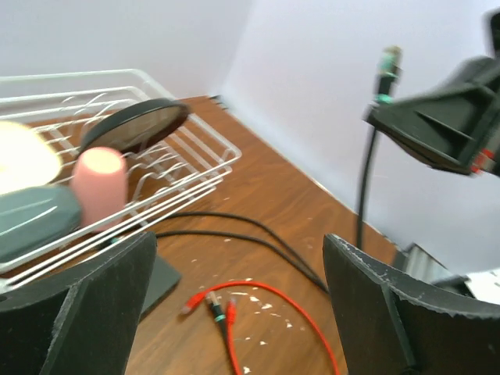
The pink cup located at (x=99, y=183) is roughly 67 millimeters across.
The true length of the pink cup located at (x=99, y=183), not its pixel size, is 96 millimeters.
The pink cup located at (x=99, y=183) has a depth from the camera of 390 millimeters.
